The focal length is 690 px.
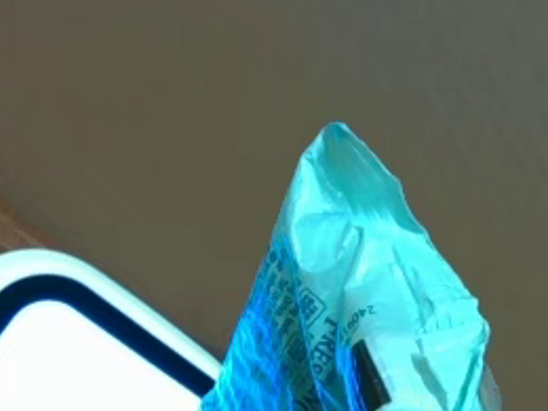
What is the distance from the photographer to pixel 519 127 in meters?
0.254

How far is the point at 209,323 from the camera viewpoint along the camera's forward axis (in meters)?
0.329

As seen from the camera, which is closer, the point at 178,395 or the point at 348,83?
the point at 178,395

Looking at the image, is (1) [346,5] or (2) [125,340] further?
(1) [346,5]

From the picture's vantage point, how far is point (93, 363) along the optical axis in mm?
182

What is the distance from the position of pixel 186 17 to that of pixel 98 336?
121 millimetres

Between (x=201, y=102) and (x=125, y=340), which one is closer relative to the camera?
(x=125, y=340)

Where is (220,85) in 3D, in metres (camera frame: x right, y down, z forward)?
(-0.019, -0.045, 0.264)

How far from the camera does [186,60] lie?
0.261 meters

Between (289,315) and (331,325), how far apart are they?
1.2 centimetres

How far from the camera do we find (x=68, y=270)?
18.5 centimetres

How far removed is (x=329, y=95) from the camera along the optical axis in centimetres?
26.0

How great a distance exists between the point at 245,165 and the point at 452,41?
96 millimetres

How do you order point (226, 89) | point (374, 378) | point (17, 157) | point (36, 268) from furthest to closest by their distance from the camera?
1. point (17, 157)
2. point (226, 89)
3. point (36, 268)
4. point (374, 378)

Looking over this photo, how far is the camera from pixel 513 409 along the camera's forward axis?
0.337 meters

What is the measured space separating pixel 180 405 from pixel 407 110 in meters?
0.135

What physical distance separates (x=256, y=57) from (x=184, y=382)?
121mm

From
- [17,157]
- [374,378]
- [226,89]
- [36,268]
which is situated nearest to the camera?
[374,378]

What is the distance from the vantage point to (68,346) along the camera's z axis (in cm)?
18.0

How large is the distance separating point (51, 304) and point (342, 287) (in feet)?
0.338

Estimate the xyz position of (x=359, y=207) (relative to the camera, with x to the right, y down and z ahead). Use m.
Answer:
(0.014, 0.000, 0.107)

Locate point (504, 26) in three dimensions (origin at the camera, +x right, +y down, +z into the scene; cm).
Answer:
(8.2, -6.5, 23.4)

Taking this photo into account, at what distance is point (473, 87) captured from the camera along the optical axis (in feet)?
0.814
